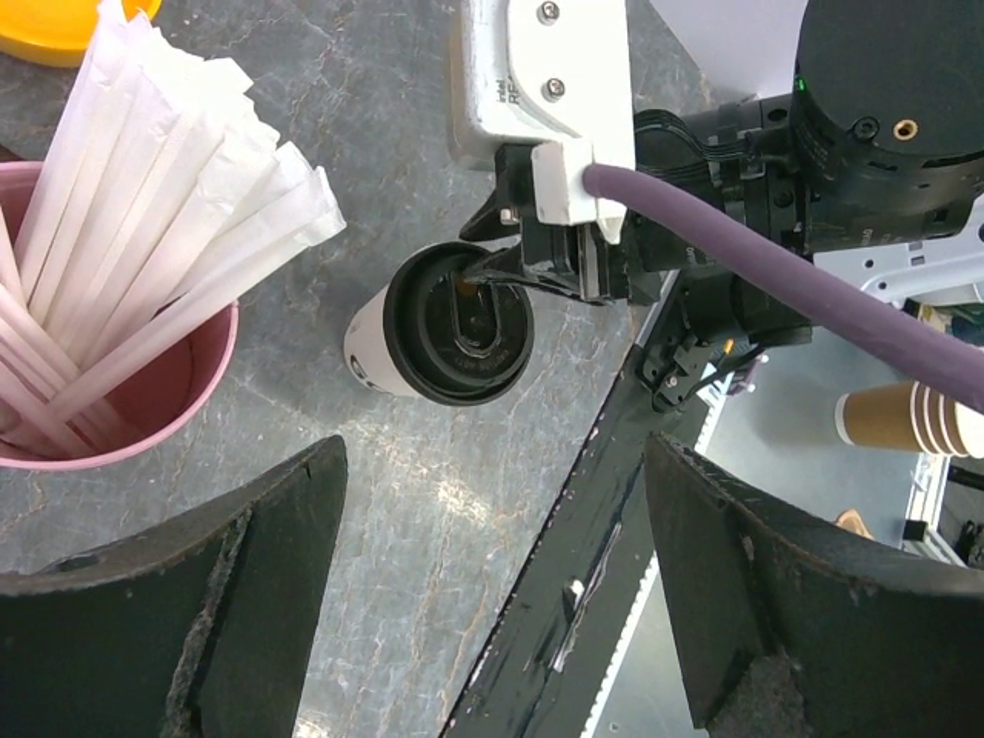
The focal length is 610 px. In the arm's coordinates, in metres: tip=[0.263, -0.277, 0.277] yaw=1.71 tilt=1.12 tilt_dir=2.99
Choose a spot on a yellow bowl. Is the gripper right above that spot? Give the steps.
Yellow bowl: pixel (42, 31)
Spot straight below the gripper: (282, 462)
Error right in the image ~ -0.139 m
Error up in the image ~ 0.223 m
Image right, in the arm's axes = (cos(yaw), sin(yaw)) = (cos(1.71), sin(1.71)) = (-0.139, 0.990)
Image up, in the arm's axes = (-sin(yaw), cos(yaw)) = (-0.990, -0.139)
Move = error right * image right + error up * image up = -0.139 * (-0.139, 0.990) + 0.223 * (-0.990, -0.139) = (-0.201, -0.169) m
New position = tip + move = (0.263, -0.277) + (-0.201, -0.169) = (0.062, -0.446) m
Distance to move = sqrt((-0.201)**2 + (-0.169)**2) = 0.263 m
Lined up (within 0.02 m)? 0.263 >= 0.02, so no
